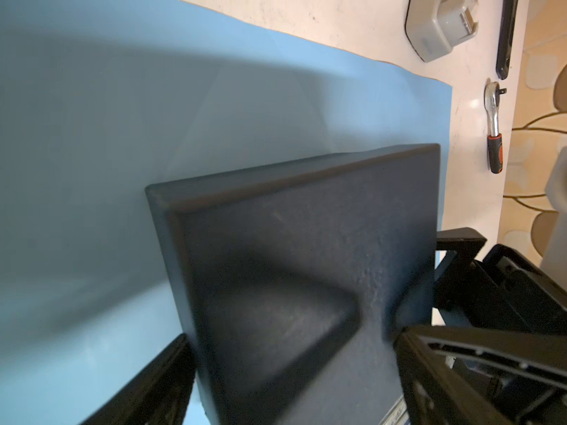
Identify the one closer to the camera: the box seen at x=309, y=258 or the surface at x=415, y=104. box seen at x=309, y=258
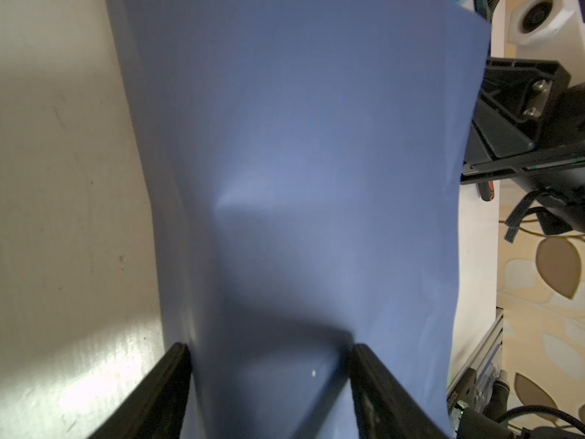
Identify the one closer to the camera: the surface at x=118, y=117 or the paper seen at x=300, y=153. paper seen at x=300, y=153
